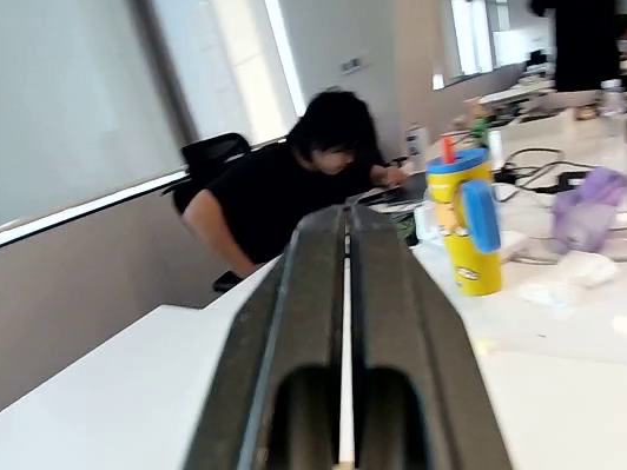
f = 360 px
the yellow cup physical width:
2.8 inches
depth to the yellow cup:
17.4 inches
the yellow cup max extent:
7.4 inches
